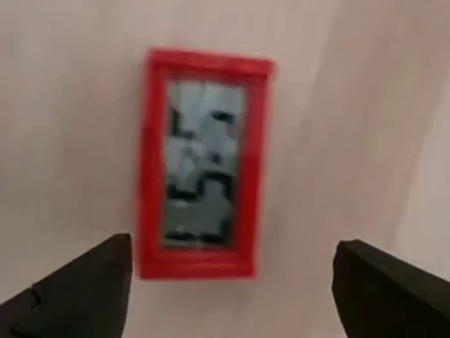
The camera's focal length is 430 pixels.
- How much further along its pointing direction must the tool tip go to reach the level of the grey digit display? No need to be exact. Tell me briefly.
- 2 cm or so.
